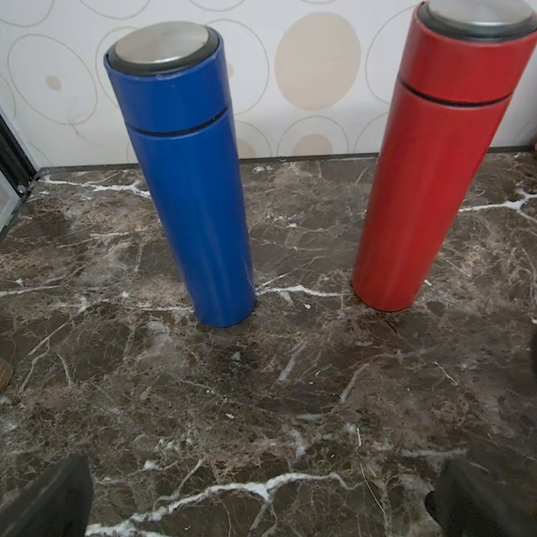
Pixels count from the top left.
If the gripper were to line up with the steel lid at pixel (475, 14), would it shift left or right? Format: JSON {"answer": "right"}
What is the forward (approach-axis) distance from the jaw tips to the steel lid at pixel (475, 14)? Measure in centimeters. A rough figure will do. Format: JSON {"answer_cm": 15}
